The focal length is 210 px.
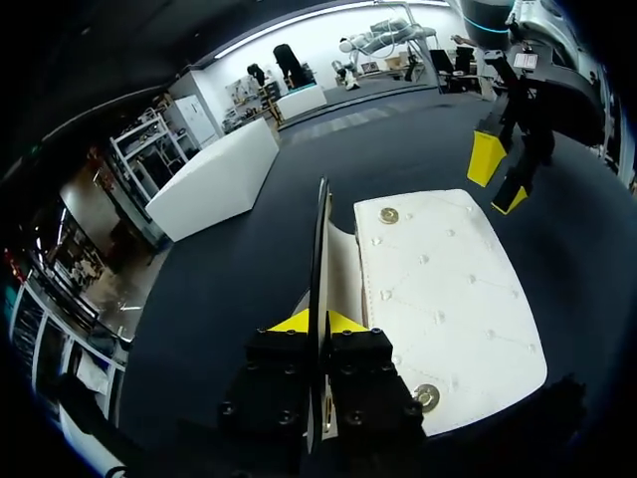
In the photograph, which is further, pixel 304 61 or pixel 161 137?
pixel 304 61

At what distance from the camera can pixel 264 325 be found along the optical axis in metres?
0.238

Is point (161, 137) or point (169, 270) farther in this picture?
point (161, 137)

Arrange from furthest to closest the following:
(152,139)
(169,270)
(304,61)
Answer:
(304,61), (152,139), (169,270)

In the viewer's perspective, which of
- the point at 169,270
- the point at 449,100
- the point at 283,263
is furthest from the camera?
the point at 449,100

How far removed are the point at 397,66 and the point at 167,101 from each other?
5.048m

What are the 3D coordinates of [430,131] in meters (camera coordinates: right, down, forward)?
(0.293, -0.275, 0.444)

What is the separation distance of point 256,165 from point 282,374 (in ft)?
1.793

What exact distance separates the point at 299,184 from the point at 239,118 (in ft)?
17.693

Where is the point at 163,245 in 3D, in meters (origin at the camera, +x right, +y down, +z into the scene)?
(-2.529, 0.130, 2.784)

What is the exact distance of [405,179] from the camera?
339mm

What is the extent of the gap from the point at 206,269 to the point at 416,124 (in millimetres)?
654

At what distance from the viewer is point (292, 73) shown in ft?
11.488

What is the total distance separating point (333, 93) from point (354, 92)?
42.5 cm

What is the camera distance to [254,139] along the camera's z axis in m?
0.547

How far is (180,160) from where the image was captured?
10.670ft

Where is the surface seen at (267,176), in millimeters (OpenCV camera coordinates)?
(-148, -177, 585)

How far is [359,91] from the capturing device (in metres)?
1.326

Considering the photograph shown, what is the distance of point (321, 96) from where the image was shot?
1.262m

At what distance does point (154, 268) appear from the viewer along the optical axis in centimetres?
236.3

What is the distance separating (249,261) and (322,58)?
539.1cm

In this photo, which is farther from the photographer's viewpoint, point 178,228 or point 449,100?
point 449,100

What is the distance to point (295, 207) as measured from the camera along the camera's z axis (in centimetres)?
40.1
